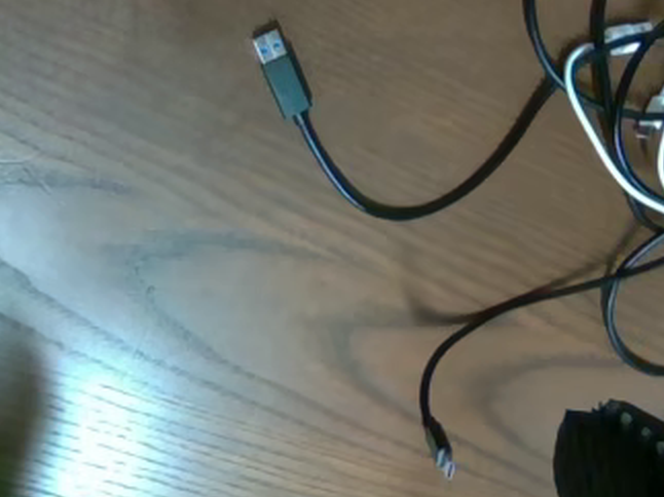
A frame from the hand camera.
the surface at x=354, y=341 further from lens than the surface at x=33, y=21
Answer yes or no.
=> yes
the surface at x=33, y=255 further from lens than the surface at x=471, y=432
Answer yes or no.
=> no
the surface at x=13, y=407 further from lens than the surface at x=634, y=491
Answer yes or no.
=> yes
What depth would a depth sensor at the camera report for the surface at x=161, y=473, in cm? Digits only.
=> 34.9
Taking depth into account, what's the distance between the surface at x=354, y=341 and the surface at x=471, y=432, in cm? Digits only.
=> 9.5
Could you tell me how far apart the surface at x=13, y=407 and the surface at x=33, y=21 really are, in cm? Digits only.
=> 18.4
How far are the surface at x=33, y=255 and the surface at x=634, y=491 from each other, in cm? Digits only.
=> 27.2
